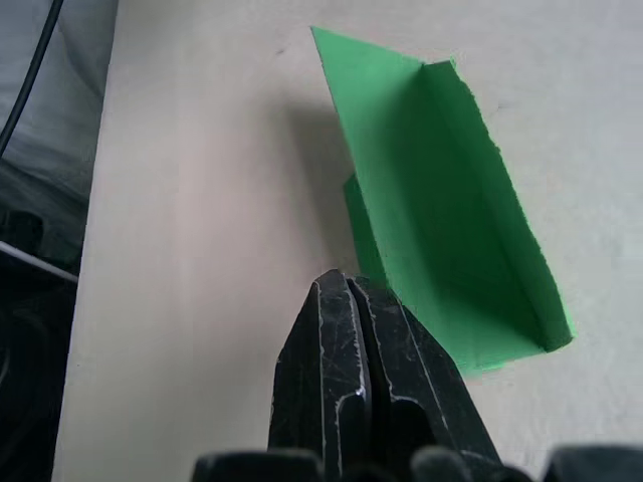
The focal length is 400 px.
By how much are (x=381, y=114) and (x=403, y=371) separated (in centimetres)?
12.7

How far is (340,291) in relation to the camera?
0.266 feet

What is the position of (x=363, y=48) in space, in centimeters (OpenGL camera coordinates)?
(1.9, 8.5, -17.5)

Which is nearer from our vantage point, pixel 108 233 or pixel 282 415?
pixel 282 415

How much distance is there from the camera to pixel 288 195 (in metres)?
0.191

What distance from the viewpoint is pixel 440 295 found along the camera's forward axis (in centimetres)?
13.0

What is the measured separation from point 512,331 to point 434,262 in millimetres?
33

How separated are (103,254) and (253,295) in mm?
93

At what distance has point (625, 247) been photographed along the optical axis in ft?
0.483

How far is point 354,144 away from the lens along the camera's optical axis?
15.2 cm

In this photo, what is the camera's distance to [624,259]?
0.475 ft

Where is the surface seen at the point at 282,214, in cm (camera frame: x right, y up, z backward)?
(-1.8, 1.1, -18.7)

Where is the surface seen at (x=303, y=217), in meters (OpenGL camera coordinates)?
(-0.008, 0.010, -0.183)

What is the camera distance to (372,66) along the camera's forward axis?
0.173 m

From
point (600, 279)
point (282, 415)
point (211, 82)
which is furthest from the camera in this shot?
point (211, 82)

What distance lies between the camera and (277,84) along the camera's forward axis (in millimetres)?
234

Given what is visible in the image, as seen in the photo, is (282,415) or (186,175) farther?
(186,175)

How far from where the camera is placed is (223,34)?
27.3cm

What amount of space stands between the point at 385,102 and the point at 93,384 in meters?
0.175

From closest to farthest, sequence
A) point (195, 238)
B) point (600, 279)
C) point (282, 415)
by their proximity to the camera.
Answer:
point (282, 415), point (600, 279), point (195, 238)

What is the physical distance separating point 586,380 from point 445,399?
0.096 m

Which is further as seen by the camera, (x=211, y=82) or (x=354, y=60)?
(x=211, y=82)

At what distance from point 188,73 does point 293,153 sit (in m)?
0.114
